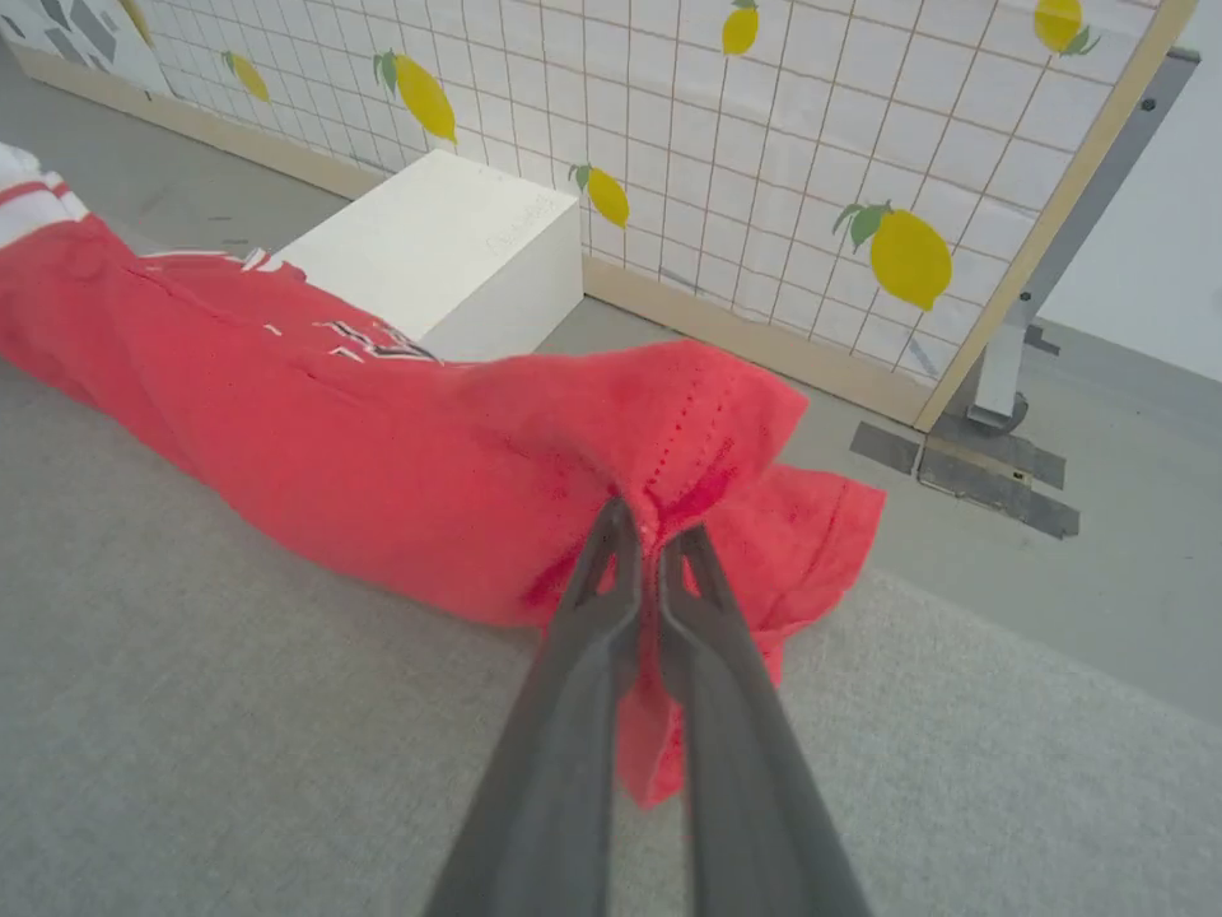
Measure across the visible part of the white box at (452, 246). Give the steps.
Real span ≈ 28.3 cm
Opposite edges: (361, 196), (569, 311)
Span in the image = sqrt((569 - 361)^2 + (311 - 196)^2) = 238 px
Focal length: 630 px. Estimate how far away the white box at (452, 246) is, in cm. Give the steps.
Depth = focal length * real span / span in the image = 630 * 28.3 / 238 = 74.9 cm
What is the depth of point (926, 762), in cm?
18.8
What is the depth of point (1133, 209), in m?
0.64
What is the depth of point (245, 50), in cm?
85.6
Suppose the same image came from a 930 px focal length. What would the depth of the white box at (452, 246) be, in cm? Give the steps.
Depth = focal length * real span / span in the image = 930 * 28.3 / 238 = 110.6 cm
